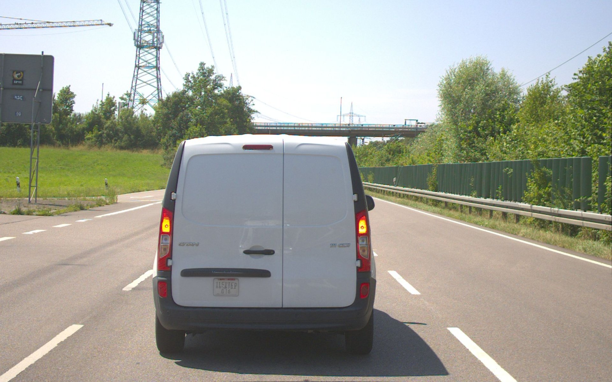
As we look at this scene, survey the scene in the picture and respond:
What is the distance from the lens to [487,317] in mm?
11386

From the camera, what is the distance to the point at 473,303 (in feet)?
41.3

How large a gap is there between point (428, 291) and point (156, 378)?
6.24 meters

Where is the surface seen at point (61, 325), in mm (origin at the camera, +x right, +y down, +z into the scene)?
(-2323, 1319, 10478)

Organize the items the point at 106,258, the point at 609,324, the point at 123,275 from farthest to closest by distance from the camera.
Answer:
the point at 106,258, the point at 123,275, the point at 609,324

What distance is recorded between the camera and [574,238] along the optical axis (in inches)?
952

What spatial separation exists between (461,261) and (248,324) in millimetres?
10980

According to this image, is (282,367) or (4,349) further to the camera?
(4,349)

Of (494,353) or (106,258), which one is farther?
(106,258)

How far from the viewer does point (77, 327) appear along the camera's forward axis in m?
10.3

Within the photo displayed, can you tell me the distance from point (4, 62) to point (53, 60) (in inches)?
71.8

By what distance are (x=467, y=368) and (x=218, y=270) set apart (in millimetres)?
2077

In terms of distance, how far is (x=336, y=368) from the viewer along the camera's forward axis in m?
8.47

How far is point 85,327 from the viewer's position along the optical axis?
1030 centimetres

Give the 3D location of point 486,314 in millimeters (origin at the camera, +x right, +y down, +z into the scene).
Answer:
(1952, 1361, 11691)

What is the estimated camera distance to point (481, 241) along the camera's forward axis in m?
24.2

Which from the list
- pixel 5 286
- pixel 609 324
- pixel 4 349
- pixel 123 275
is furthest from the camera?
pixel 123 275

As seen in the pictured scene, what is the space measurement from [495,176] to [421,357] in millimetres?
28150

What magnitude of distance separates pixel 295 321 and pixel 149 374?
1.17 meters

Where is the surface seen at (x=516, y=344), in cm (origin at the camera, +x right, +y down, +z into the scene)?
(188, 138, 964)

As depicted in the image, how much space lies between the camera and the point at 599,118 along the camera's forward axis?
31107 mm

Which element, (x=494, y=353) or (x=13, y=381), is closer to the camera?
(x=13, y=381)

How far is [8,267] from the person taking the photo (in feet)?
53.2
